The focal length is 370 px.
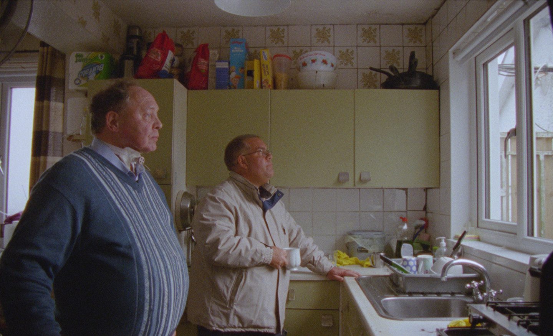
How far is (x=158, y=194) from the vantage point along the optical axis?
1326 millimetres

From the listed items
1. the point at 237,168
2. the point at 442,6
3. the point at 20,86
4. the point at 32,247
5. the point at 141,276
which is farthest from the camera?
the point at 20,86

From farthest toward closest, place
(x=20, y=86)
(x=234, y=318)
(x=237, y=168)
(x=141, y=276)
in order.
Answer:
(x=20, y=86)
(x=237, y=168)
(x=234, y=318)
(x=141, y=276)

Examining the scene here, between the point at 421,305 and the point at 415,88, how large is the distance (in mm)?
1336

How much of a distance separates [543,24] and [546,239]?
0.91 meters

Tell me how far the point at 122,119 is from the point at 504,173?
185 cm

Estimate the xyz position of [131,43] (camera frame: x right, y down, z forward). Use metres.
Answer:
(-0.99, -0.85, 2.54)

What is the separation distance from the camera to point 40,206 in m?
0.86

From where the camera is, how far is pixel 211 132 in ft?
7.78

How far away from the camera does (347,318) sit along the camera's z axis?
1.84m

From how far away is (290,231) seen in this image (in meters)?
2.04

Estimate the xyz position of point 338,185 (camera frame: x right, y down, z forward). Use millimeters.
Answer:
(392, 110, 2340)

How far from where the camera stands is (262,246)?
163cm

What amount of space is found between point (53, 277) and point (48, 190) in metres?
0.21

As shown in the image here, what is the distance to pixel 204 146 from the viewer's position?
7.79ft

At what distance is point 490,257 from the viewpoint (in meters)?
1.67

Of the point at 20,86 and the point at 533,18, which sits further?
the point at 20,86

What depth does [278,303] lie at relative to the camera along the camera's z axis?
1.69 metres

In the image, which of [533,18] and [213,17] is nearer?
[533,18]

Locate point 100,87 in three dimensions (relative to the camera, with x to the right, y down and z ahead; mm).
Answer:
(-1058, -483, 2227)

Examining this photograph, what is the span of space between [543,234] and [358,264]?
3.33ft

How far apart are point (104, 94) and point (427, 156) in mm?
1886
